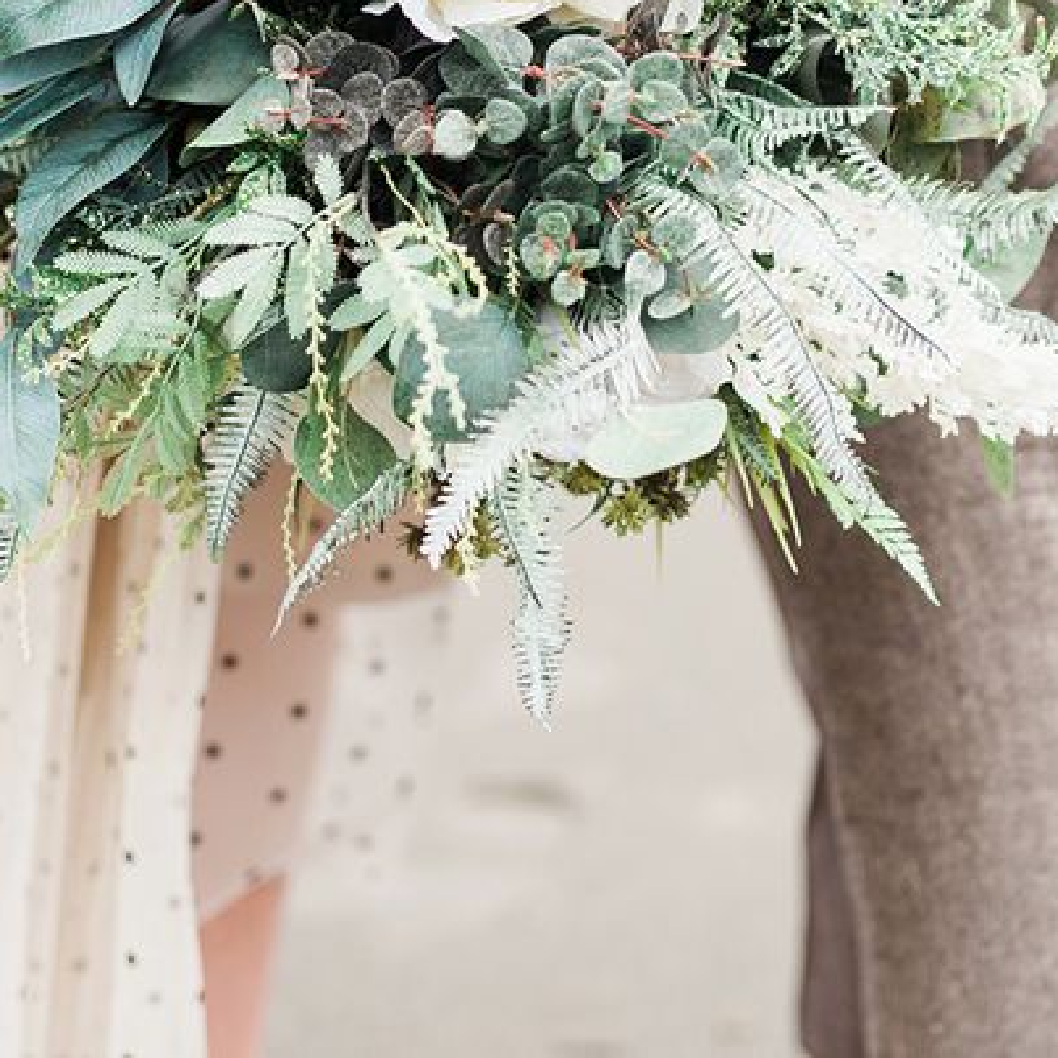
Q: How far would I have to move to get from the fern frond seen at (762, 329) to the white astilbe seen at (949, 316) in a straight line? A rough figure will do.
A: ~65 mm
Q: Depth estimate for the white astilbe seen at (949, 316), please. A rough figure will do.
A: ~1094 mm
